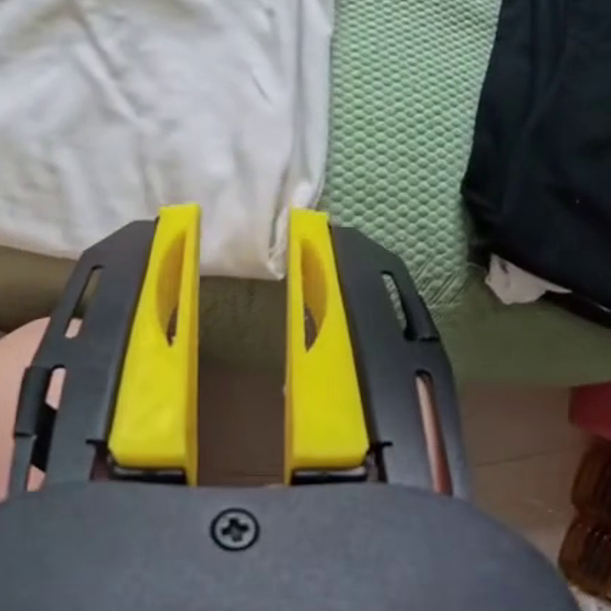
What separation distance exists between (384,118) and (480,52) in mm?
101

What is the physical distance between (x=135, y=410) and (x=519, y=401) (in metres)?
0.862

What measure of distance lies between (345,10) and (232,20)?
2.94 inches

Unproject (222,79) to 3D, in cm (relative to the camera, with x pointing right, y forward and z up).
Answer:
(-4.6, 20.1, 12.8)

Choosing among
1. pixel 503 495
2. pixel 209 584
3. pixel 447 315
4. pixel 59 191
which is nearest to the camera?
pixel 209 584

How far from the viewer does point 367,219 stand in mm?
214

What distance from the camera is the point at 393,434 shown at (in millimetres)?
70

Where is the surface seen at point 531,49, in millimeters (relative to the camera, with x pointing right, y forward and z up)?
(153, 204, 154)

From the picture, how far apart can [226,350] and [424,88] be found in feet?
0.653

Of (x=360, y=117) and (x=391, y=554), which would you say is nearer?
(x=391, y=554)

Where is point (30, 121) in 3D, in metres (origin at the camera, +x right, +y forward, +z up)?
(-0.163, 0.185, 0.104)

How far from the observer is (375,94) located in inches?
8.35

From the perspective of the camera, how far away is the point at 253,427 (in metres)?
0.669

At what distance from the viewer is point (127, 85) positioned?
194 mm

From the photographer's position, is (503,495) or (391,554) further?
(503,495)

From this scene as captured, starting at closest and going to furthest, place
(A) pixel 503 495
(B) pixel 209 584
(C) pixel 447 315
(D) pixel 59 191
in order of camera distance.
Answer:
(B) pixel 209 584
(D) pixel 59 191
(C) pixel 447 315
(A) pixel 503 495

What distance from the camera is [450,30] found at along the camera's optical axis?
0.223 metres

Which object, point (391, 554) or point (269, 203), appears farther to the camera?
point (269, 203)

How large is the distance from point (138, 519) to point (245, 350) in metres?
0.188

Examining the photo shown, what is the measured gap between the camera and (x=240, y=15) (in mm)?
202

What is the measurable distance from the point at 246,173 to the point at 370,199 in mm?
69

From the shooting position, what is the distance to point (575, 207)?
0.196 meters

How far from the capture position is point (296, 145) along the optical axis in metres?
0.205
